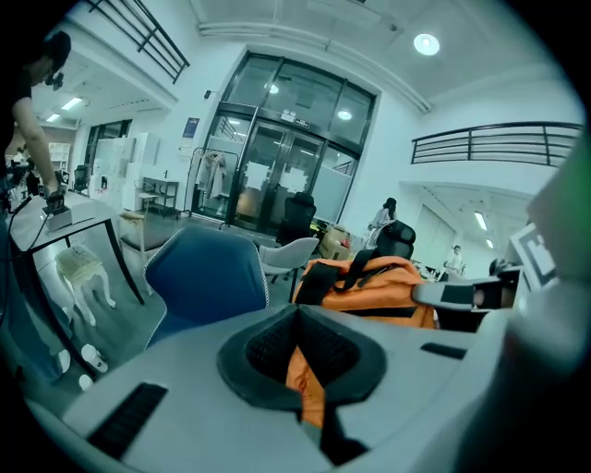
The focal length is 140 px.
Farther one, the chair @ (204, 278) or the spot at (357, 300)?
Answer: chair @ (204, 278)
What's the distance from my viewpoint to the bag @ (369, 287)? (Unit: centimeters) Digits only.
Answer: 18
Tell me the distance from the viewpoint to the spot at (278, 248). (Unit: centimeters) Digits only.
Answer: 93
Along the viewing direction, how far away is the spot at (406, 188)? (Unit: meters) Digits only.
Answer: 2.98
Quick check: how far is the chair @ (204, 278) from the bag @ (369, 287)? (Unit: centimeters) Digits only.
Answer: 51
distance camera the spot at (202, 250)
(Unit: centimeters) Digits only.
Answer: 44
